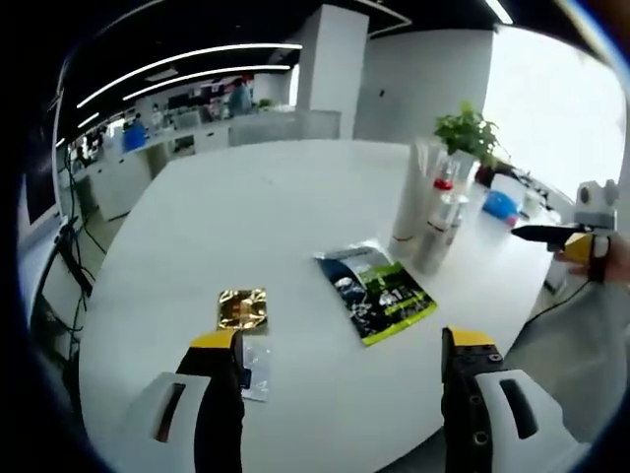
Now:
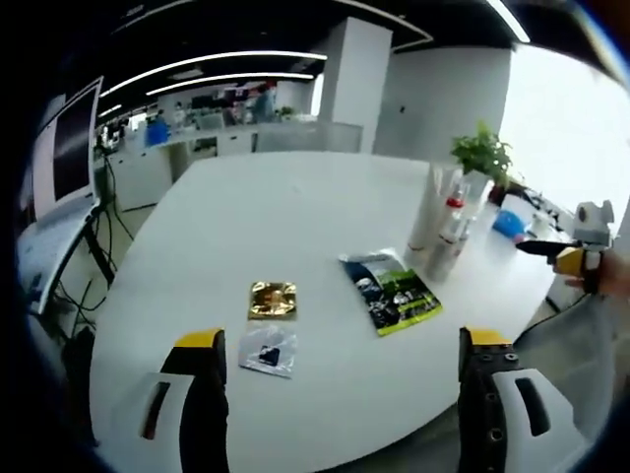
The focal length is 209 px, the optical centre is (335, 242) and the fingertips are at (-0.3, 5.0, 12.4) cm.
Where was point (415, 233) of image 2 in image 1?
[401, 221]
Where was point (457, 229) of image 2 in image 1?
[448, 214]
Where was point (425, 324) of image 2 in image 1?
[417, 327]
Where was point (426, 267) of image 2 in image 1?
[415, 259]
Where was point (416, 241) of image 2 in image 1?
[402, 231]
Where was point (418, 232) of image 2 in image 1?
[404, 220]
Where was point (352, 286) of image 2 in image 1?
[331, 287]
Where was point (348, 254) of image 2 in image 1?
[325, 251]
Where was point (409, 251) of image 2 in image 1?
[395, 242]
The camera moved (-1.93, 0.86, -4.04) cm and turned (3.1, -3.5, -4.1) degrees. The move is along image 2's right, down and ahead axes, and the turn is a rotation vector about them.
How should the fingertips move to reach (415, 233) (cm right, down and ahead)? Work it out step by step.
Same point in image 1: (401, 221)
Lens distortion: small
Without the rotation = (401, 221) rotated by (-3.1, 3.5, 4.1) degrees = (416, 237)
Shift in y = 237 - 233 = 4 px, too small to triangulate
Estimated depth ~ 33.3 cm
Right of the camera ~ 13.5 cm
Down from the camera ~ -1.6 cm
Offset = (right, down, depth) - fingertips = (13.5, -1.6, 33.3) - (-0.3, 5.0, 12.4) = (13.8, -6.6, 20.9) cm
Between the fingers? no
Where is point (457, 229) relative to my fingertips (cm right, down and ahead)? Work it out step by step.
Same point in image 1: (448, 214)
Lens distortion: too large to triangulate
Estimated depth ~ 27.8 cm
Right of the camera ~ 18.5 cm
Down from the camera ~ -2.0 cm
Offset = (right, down, depth) - fingertips = (18.5, -2.0, 27.8) - (-0.3, 5.0, 12.4) = (18.8, -7.0, 15.4) cm
Between the fingers? no
